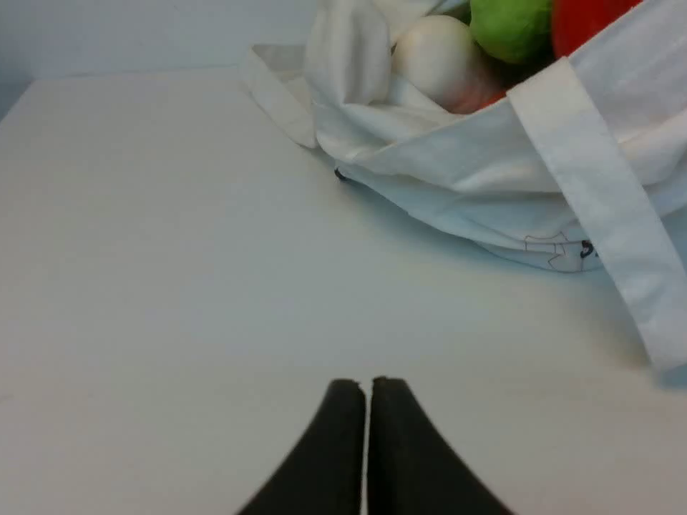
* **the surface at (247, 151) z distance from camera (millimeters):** 445
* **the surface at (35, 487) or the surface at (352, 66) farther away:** surface at (352, 66)
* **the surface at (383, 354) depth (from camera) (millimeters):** 307
